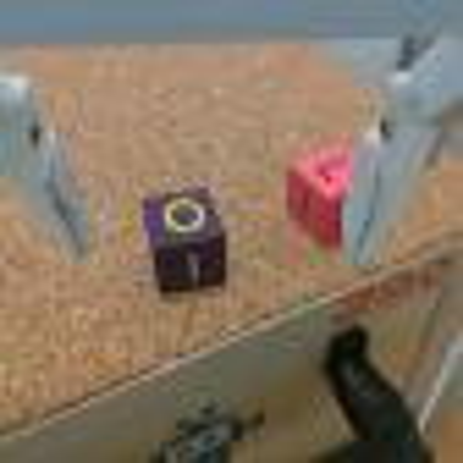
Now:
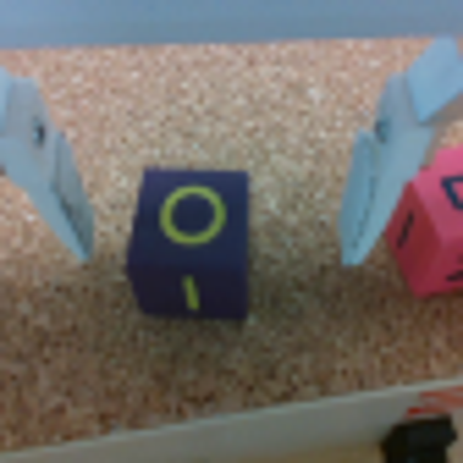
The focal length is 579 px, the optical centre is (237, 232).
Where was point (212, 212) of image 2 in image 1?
[196, 211]
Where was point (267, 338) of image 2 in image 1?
[243, 288]
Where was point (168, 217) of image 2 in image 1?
[169, 219]
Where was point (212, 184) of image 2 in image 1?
[190, 198]
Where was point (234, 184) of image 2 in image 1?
[203, 195]
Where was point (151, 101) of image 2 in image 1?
[112, 171]
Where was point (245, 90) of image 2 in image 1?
[175, 153]
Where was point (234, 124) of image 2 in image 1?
[175, 174]
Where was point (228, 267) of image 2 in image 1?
[217, 238]
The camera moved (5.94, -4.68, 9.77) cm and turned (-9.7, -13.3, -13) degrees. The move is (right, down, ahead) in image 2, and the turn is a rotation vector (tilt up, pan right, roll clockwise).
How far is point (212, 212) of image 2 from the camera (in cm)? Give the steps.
Match in image 1: (196, 211)
Lens distortion: small
Corrected for the turn = (196, 211) rotated by (9.7, 13.3, 13) degrees = (348, 117)
Shift in x = 348 - 212 = 136 px
Pixels from centre = 348 - 237 = 111 px
Depth = (focal length * move right - pixels from centre * move ahead) / shift = (579 * 5.94 - 111 * 9.77) / 136 = (3439.26 - 1084.47) / 136 = 2354.79 / 136 = 17.3 cm
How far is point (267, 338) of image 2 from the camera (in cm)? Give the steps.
Match in image 1: (243, 288)
Lens distortion: small
Corrected for the turn = (243, 288) rotated by (9.7, 13.3, 13) degrees = (377, 206)
Shift in y = 206 - 338 = -132 px
Pixels from centre = 206 - 232 = -26 px
Depth = (focal length * move down - pixels from centre * move ahead) / shift = (579 * (-4.68) - (-26) * 9.77) / (-132) = (-2709.72 - (-254.02)) / (-132) = -2455.7 / (-132) = 18.6 cm
